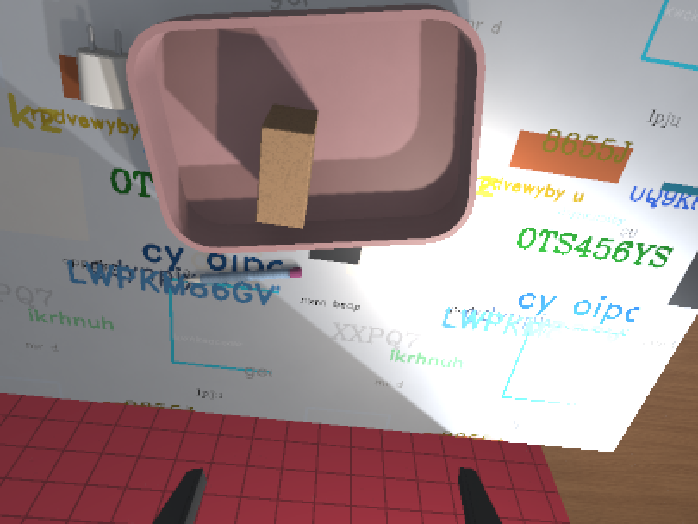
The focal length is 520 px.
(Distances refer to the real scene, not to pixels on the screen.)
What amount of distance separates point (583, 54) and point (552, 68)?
0.081 ft

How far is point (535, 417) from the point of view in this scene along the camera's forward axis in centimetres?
60.3

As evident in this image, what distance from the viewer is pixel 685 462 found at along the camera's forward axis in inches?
67.71

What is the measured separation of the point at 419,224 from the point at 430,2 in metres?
0.17

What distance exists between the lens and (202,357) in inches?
21.86

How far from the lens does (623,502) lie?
5.998 ft

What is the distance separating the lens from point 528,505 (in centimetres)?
74.1

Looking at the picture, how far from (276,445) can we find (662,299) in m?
0.55

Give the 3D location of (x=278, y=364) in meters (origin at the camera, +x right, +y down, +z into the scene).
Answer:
(-0.076, 0.111, 0.560)

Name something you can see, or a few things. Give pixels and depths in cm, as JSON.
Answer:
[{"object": "box", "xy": [285, 166], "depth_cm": 37.6}, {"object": "pen", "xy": [247, 276], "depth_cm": 49.3}, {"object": "tray", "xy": [366, 131], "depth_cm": 42.9}, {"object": "plug", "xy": [104, 74], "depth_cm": 38.7}]

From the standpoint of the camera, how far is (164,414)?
0.79 meters

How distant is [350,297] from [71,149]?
10.90 inches

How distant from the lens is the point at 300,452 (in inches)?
30.18

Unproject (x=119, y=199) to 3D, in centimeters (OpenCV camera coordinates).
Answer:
(-20.2, -5.5, 46.3)

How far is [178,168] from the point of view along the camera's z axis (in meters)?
0.45
